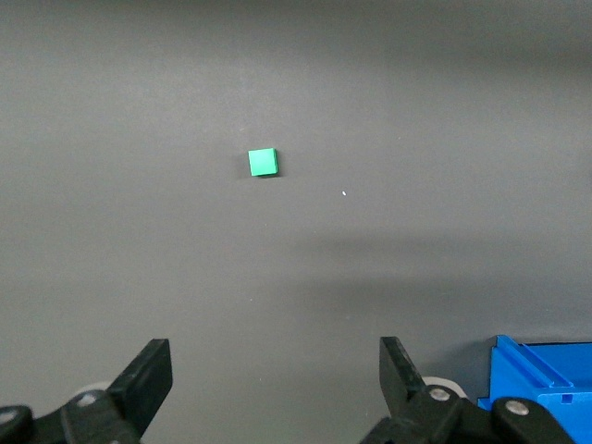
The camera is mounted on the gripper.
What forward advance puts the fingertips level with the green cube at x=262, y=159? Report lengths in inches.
14.1 in
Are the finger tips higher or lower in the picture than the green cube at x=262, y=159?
lower
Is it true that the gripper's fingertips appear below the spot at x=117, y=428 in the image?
no
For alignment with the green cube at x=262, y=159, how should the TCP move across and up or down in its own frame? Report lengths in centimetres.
left 4.2 cm and up 12.6 cm
